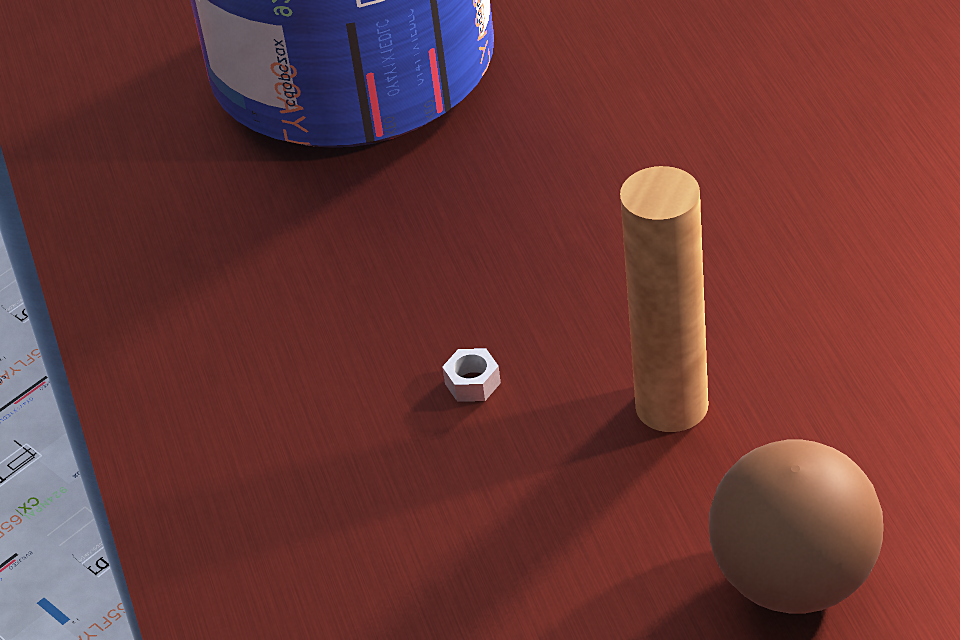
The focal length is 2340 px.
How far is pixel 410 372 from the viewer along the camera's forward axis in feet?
2.042

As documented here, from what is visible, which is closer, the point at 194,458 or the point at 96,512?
the point at 194,458

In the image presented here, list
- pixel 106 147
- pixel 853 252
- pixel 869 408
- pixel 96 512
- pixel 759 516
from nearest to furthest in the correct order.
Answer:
pixel 759 516, pixel 869 408, pixel 853 252, pixel 106 147, pixel 96 512

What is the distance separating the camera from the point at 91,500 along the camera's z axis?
936 mm

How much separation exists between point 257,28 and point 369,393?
113mm

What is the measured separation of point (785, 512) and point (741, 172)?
162 mm

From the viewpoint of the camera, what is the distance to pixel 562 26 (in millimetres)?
721

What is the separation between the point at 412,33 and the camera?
0.661 m

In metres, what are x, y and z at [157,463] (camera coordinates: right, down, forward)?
(-0.084, 0.037, 0.608)

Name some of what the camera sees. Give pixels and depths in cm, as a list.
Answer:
- ball [796,526]: 52.7 cm

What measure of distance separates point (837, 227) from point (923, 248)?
25 millimetres

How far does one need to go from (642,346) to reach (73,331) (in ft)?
0.544

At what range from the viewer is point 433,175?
67.8cm

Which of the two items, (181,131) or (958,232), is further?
(181,131)

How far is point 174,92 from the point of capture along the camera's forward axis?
716 mm

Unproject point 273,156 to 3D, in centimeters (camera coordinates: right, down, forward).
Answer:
(-6.1, -4.8, 69.0)

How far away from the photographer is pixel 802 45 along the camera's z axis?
70.3cm

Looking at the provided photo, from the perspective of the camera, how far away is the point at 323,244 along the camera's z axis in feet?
2.169
